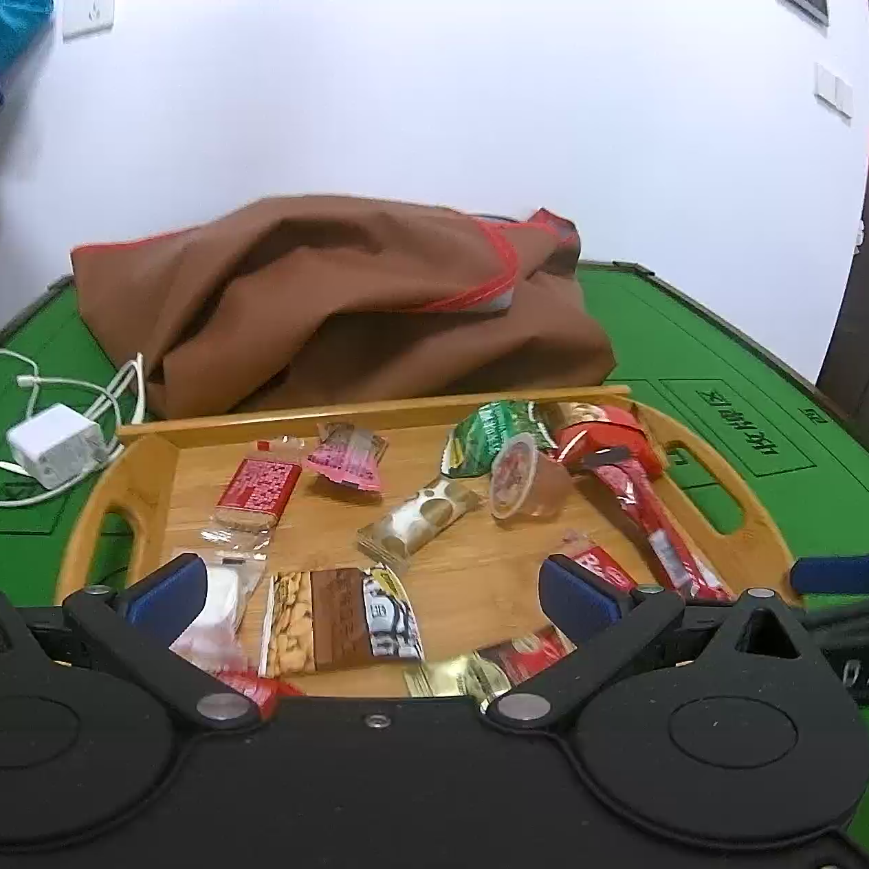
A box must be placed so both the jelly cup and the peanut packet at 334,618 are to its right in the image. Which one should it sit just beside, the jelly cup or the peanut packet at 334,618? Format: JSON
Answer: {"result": "the peanut packet"}
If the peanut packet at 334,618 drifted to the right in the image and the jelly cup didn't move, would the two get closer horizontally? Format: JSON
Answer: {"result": "yes"}
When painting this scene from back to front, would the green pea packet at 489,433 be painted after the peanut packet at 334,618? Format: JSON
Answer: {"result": "no"}
